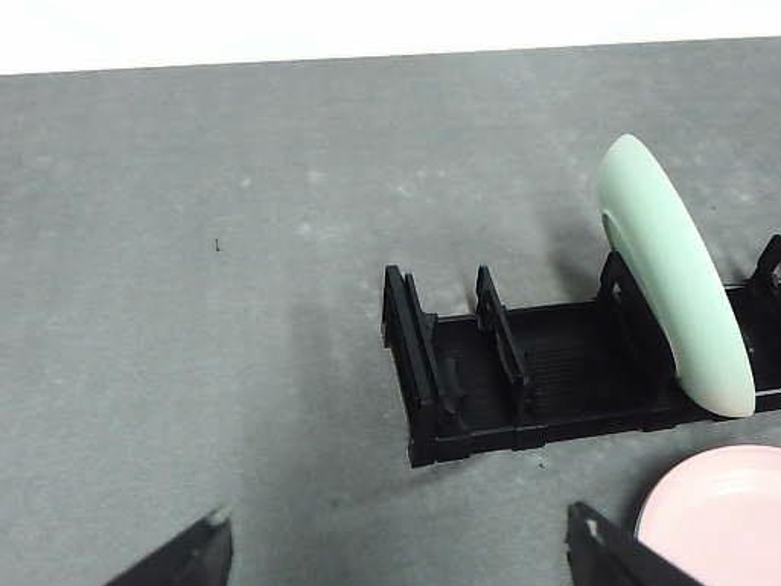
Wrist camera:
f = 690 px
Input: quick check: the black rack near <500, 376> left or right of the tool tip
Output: Right
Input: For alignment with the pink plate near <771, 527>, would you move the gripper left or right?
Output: Right
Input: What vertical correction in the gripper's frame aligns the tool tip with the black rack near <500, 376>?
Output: Down: 11.7 cm
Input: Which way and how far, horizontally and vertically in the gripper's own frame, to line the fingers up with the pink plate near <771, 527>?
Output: Right: 24.0 cm and down: 18.9 cm
